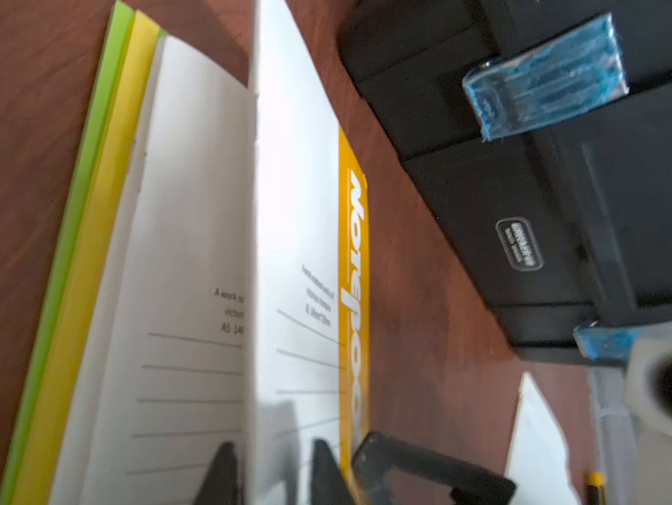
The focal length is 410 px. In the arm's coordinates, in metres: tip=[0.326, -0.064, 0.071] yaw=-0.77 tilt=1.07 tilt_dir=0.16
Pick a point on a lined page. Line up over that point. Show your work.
Lined page: at (172, 387)
Going straight down, the gripper lands at: (269, 453)
Error right in the picture ≈ -0.001 m
Error up in the picture ≈ 0.013 m
Picture right, in the arm's axes = (cos(yaw), sin(yaw)) = (cos(-0.77), sin(-0.77)) = (0.718, -0.696)
Picture up, in the arm's axes = (-sin(yaw), cos(yaw)) = (0.696, 0.718)
Move = error right * picture right + error up * picture up = -0.001 * (0.718, -0.696) + 0.013 * (0.696, 0.718) = (0.008, 0.010) m
Goal = tip + move = (0.326, -0.064) + (0.008, 0.010) = (0.334, -0.054) m
Length of the move = sqrt(0.008^2 + 0.010^2) = 0.013 m
Lined up before moving (within 0.02 m)? 0.013 < 0.02, so yes
